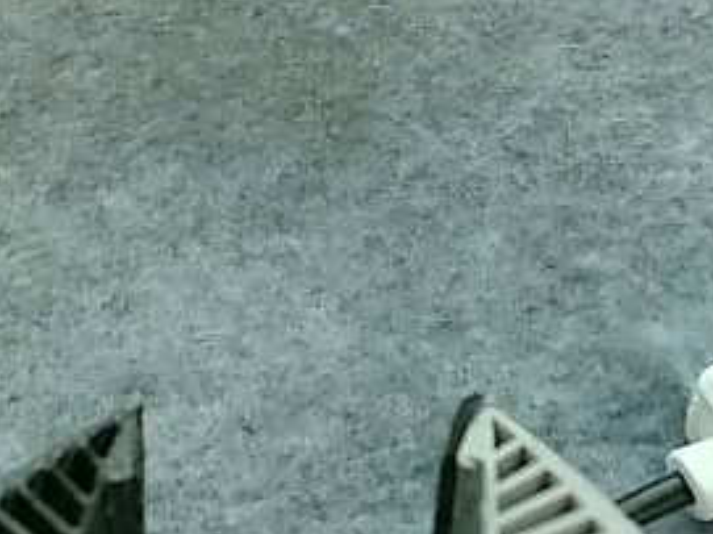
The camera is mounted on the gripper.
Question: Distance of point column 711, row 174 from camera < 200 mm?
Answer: no

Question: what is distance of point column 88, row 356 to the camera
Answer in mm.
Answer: 230 mm

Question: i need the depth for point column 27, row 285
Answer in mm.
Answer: 243 mm

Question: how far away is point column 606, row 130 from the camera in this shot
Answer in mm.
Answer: 254 mm

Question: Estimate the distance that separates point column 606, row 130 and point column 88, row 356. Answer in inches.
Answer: 4.6 in

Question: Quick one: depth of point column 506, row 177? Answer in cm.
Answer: 24.9 cm

